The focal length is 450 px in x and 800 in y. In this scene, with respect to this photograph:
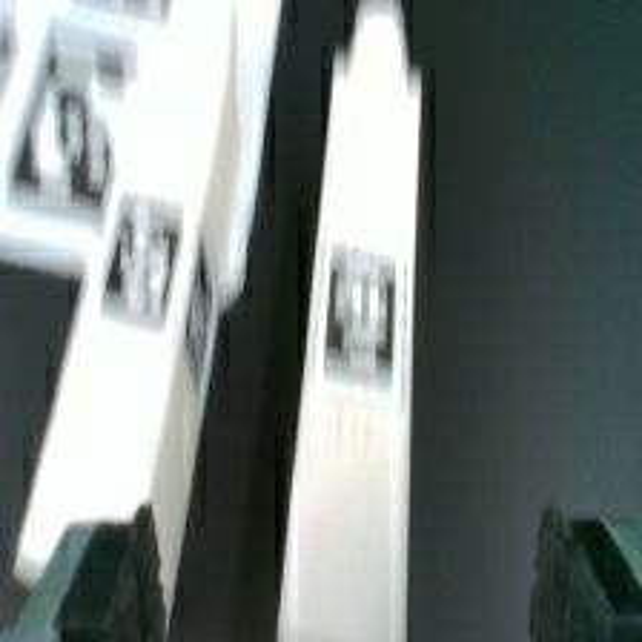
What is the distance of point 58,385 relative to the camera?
0.165 meters

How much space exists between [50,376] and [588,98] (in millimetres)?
245

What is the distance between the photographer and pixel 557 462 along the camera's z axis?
156mm

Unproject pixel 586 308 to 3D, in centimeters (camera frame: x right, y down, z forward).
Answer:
(10.2, -0.2, 17.9)

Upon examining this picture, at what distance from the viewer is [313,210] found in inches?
7.67

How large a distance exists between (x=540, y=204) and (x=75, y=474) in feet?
0.600

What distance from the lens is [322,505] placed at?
4.63 inches

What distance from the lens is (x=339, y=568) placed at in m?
0.112

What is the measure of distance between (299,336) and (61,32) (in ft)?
0.538

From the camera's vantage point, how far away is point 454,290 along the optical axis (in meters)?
0.180

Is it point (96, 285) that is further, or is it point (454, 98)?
point (454, 98)

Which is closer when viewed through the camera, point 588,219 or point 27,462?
point 27,462

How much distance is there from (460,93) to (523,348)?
0.084m

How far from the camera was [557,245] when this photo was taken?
18.9cm

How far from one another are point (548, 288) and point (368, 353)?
91 mm

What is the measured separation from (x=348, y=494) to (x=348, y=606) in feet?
0.054

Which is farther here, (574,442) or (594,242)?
(594,242)

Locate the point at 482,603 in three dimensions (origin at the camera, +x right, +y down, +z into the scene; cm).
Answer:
(4.9, 5.0, 14.1)

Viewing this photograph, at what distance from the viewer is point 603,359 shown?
0.560 feet

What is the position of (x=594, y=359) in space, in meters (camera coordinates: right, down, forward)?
(0.101, 0.009, 0.171)

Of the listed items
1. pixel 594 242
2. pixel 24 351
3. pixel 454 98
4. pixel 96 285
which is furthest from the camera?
pixel 454 98

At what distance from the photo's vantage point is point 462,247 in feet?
0.615

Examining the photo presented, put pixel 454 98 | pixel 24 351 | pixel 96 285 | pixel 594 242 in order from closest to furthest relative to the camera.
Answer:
pixel 96 285
pixel 24 351
pixel 594 242
pixel 454 98
